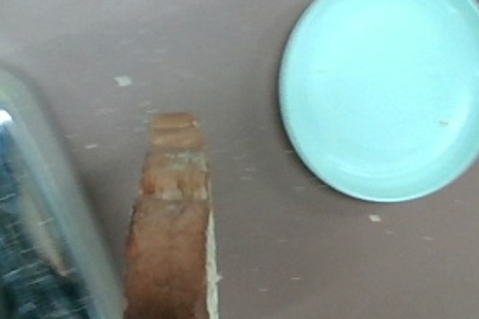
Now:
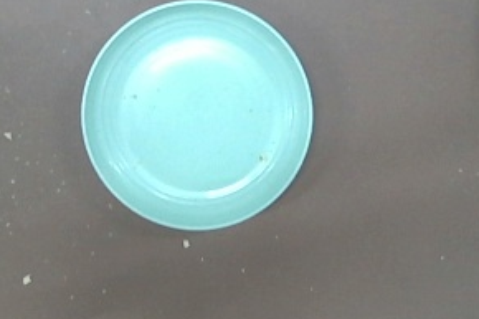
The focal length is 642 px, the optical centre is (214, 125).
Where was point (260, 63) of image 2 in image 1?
[443, 28]
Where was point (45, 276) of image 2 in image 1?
[236, 271]
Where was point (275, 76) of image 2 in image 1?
[458, 40]
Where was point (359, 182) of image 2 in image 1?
out of view
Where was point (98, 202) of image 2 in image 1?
[286, 186]
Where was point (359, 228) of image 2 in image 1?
out of view
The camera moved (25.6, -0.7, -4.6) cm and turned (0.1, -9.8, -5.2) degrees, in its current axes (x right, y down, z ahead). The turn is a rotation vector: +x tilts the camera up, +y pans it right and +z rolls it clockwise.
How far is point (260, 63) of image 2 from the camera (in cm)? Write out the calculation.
In image 1: (443, 28)
Lens distortion: small
Corrected for the turn = (443, 28) rotated by (-0.1, 9.8, 5.2) degrees = (585, 49)
Disparity in x = 585 - 260 = 325 px
Pixels from centre = 585 - 214 = 371 px
Depth = (focal length * move right - pixels from centre * move ahead) / disparity = (642 * 25.6 - 371 * (-4.6)) / 325 = (16435.2 - (-1706.6)) / 325 = 18141.8 / 325 = 55.8 cm
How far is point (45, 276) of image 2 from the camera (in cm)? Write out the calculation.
In image 1: (236, 271)
Lens distortion: small
Corrected for the turn = (236, 271) rotated by (-0.1, 9.8, 5.2) degrees = (334, 281)
Disparity in x = 334 - 45 = 289 px
Pixels from centre = 334 - 214 = 120 px
Depth = (focal length * move right - pixels from centre * move ahead) / disparity = (642 * 25.6 - 120 * (-4.6)) / 289 = (16435.2 - (-552)) / 289 = 16987.2 / 289 = 58.8 cm
